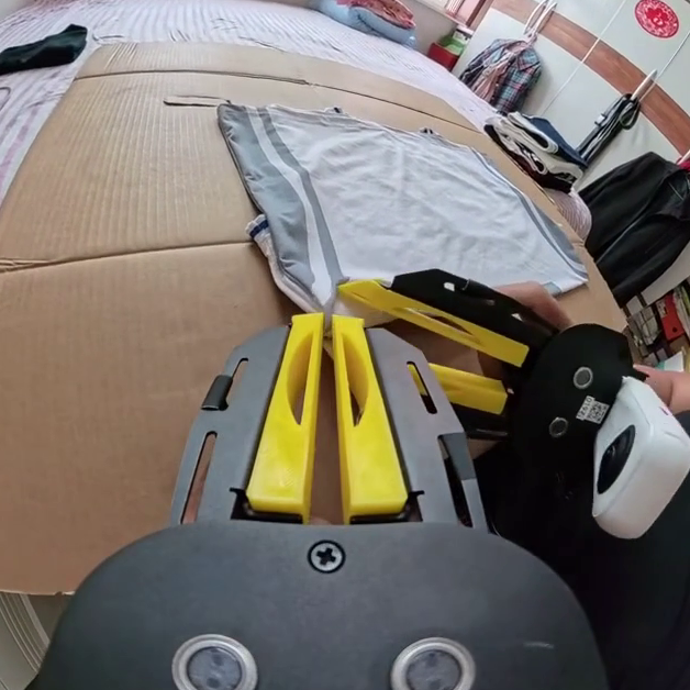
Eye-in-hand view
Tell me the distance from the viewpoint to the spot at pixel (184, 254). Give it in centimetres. I'd estimate 24.0 cm.
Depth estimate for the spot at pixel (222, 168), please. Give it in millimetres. 306 mm.
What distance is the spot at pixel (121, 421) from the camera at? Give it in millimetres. The camera is 170 mm from the spot at pixel (121, 421).
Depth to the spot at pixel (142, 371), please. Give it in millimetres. The spot at pixel (142, 371) sits about 189 mm away.
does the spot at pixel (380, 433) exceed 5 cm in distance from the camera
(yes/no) yes
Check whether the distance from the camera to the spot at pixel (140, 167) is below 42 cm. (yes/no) yes
